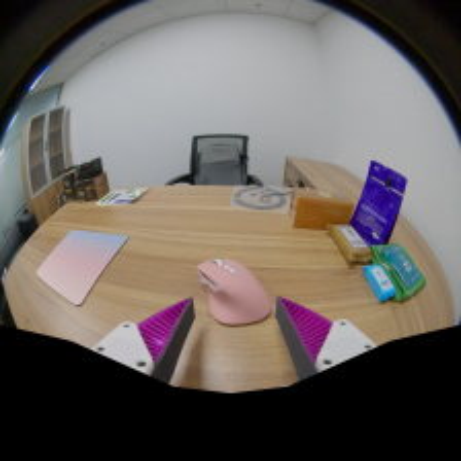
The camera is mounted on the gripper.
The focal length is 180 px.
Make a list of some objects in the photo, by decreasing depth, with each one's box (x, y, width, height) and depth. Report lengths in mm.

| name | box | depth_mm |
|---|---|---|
| black office chair | [165, 134, 98, 53] | 1139 |
| colorful paper card | [97, 187, 53, 19] | 584 |
| orange wooden box | [290, 187, 64, 43] | 373 |
| brown snack package | [327, 224, 46, 39] | 292 |
| pink computer mouse | [198, 259, 74, 66] | 209 |

